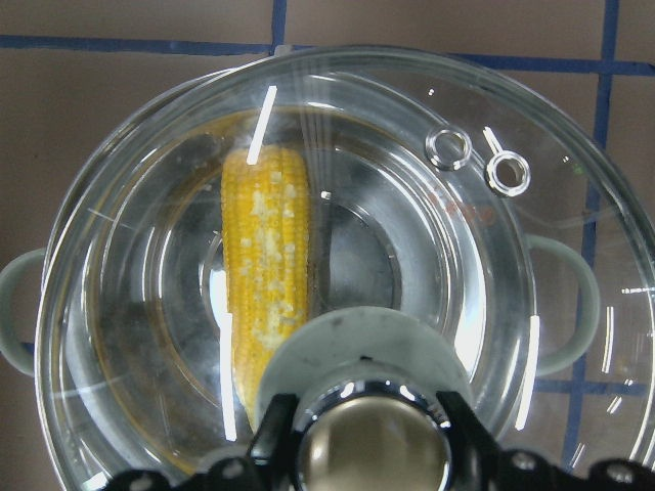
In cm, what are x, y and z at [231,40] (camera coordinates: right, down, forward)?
(-7.3, -15.3, 35.4)

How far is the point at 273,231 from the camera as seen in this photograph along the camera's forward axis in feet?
0.866

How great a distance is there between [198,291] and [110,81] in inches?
7.84

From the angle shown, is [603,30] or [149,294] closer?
[149,294]

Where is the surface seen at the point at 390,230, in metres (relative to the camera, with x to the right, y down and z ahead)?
(0.036, -0.009, 0.278)

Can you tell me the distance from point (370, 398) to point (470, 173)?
14.0cm

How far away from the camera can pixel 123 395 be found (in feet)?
0.695

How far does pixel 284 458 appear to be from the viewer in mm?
122

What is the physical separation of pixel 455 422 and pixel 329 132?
0.143 m

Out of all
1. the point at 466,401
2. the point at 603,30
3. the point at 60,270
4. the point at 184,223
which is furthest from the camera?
the point at 603,30

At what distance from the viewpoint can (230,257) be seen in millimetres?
265

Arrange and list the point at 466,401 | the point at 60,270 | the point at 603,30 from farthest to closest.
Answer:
1. the point at 603,30
2. the point at 60,270
3. the point at 466,401

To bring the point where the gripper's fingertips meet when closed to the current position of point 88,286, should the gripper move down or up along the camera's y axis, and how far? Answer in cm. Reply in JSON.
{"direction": "up", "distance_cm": 4.1}

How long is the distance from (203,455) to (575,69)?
0.354 metres

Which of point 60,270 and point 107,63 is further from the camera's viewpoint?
point 107,63

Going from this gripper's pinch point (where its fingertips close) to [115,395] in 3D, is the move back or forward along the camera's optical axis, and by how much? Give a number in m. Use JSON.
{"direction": "forward", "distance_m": 0.047}

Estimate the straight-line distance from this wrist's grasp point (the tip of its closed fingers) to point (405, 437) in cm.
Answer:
4.1

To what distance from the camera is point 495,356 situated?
0.262 metres

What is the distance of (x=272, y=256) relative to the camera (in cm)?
26.5

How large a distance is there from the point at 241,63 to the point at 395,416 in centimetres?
30.7

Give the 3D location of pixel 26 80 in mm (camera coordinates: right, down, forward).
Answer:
(-233, -127, 363)

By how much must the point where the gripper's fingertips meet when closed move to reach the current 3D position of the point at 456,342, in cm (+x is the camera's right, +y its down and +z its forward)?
(6.3, -0.1, 12.0)

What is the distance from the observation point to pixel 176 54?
35.7 centimetres

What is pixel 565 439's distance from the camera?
362 millimetres

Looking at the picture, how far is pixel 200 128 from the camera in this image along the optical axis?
199mm

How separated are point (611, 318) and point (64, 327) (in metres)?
0.350

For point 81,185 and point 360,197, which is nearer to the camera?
point 81,185
